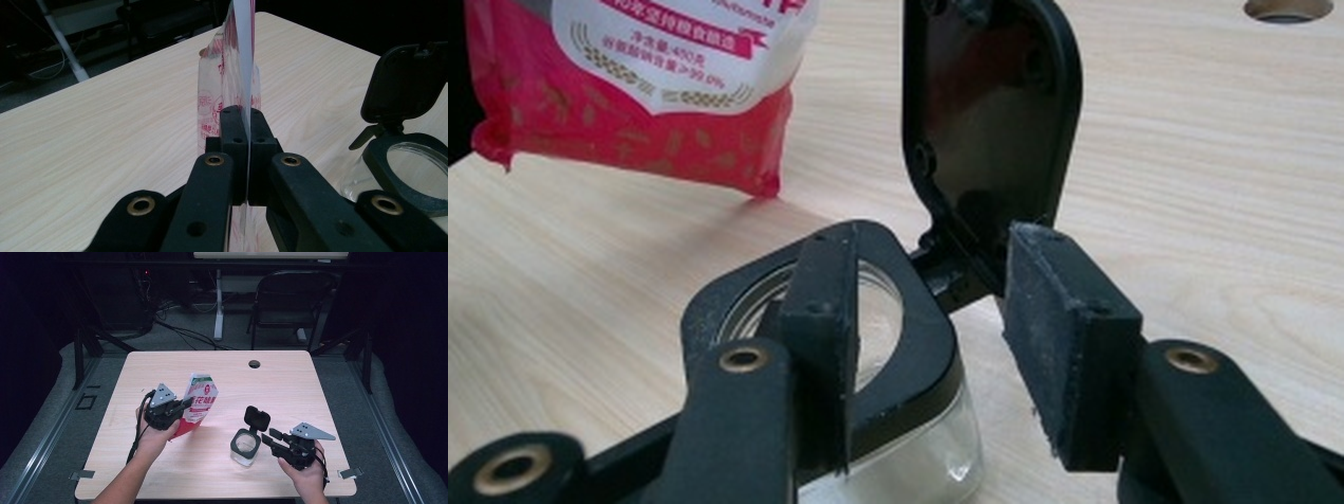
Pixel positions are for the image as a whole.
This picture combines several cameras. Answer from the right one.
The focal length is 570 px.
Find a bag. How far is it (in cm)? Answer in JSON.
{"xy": [626, 48], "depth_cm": 24.8}
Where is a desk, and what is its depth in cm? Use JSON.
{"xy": [1248, 181], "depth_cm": 27.5}
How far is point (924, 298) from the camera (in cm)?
16.2
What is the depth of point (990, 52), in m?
0.125
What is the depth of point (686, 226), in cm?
35.1
